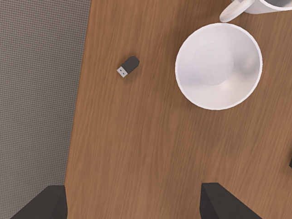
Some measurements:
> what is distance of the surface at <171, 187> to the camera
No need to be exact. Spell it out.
five hundred sixteen millimetres
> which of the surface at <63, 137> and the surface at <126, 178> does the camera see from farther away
the surface at <63, 137>
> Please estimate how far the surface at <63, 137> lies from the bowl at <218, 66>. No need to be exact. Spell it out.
one thousand eighty-one millimetres
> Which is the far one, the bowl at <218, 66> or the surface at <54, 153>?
the surface at <54, 153>
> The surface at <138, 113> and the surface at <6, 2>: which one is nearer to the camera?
the surface at <138, 113>
